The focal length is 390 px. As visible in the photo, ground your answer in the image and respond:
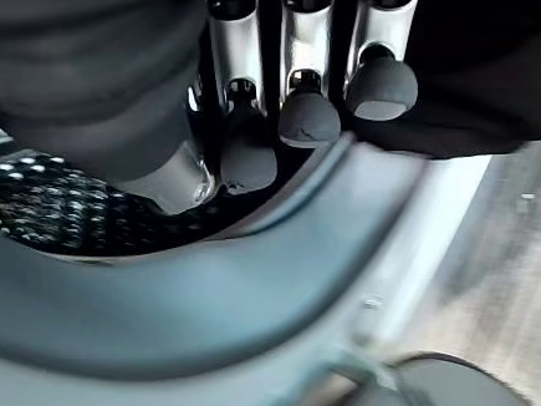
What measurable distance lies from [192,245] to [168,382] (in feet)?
0.161

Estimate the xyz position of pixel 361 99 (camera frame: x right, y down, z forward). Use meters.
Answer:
(0.023, -0.027, 0.101)

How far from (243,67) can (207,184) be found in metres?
0.030

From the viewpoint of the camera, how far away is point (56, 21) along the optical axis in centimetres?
4.5

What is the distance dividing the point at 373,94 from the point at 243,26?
0.119ft

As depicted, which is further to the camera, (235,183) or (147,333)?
(147,333)

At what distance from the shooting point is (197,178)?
0.086 m

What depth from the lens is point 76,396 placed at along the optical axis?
4.70 inches

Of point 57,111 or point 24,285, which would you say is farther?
point 24,285

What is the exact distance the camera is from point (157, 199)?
0.083 metres

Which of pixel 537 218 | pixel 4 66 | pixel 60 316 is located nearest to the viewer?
pixel 4 66

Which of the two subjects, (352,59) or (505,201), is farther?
(505,201)

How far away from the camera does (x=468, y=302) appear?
454 mm

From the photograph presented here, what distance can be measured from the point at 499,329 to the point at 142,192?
47.7cm

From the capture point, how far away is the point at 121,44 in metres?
0.053

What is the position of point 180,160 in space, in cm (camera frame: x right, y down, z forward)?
(-1.8, -0.9, 7.7)

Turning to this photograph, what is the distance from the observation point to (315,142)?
10.3 centimetres

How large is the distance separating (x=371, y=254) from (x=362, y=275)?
11mm

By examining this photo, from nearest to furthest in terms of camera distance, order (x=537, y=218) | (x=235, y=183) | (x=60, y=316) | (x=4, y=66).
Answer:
(x=4, y=66), (x=235, y=183), (x=60, y=316), (x=537, y=218)

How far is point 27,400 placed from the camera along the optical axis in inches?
4.46

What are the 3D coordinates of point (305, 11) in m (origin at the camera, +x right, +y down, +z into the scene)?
(0.008, -0.042, 0.086)

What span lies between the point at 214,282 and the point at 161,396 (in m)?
0.043

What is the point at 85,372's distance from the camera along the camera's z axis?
123 mm
